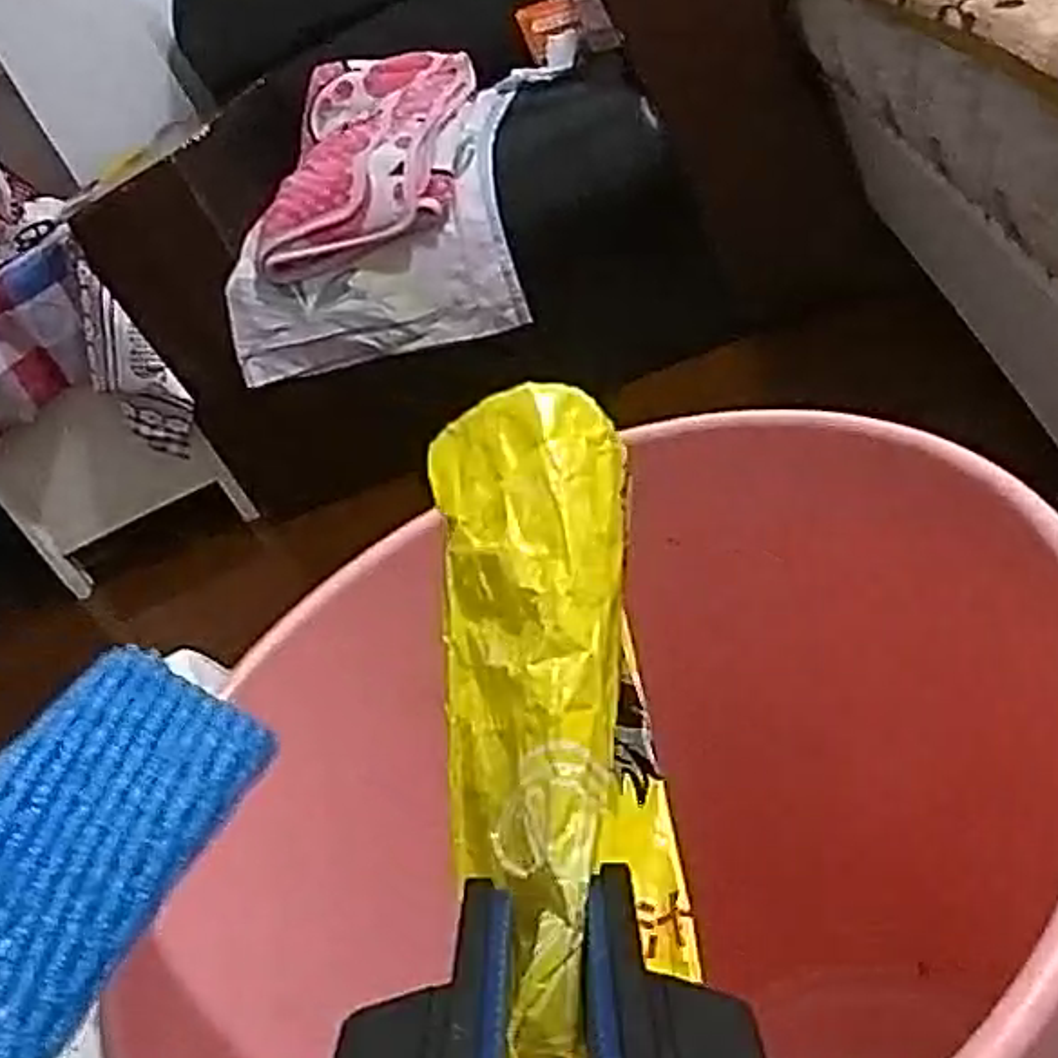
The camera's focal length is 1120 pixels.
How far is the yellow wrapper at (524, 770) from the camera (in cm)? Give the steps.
Physical span: about 2.4 cm
Endpoints: (450, 781), (653, 752)
Span in pixels = sqrt((653 - 450)^2 + (781 - 752)^2) = 205 px
Distance = focal length * physical span / span in pixels = 1120 * 2.4 / 205 = 13.1 cm
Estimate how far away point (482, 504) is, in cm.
13.7
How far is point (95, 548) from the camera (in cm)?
182.1
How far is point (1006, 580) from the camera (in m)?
0.218
